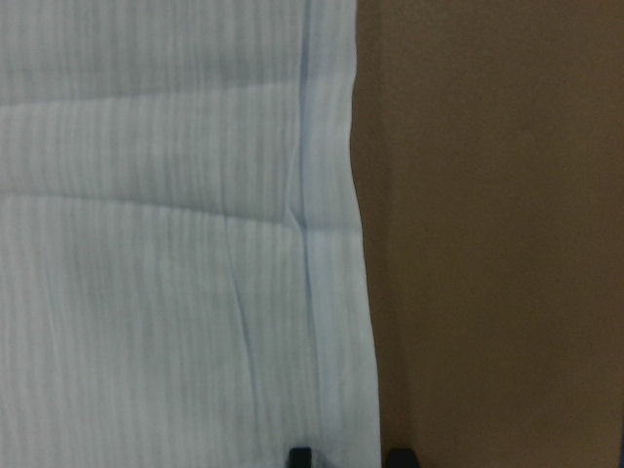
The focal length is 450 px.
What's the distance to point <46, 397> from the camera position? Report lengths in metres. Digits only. 0.147
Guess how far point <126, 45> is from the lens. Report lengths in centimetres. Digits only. 13.9
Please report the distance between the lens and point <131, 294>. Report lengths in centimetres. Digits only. 14.4
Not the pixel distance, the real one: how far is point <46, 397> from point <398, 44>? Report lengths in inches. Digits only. 6.3
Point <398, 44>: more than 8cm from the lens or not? yes
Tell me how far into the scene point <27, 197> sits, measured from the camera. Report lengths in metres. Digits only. 0.142
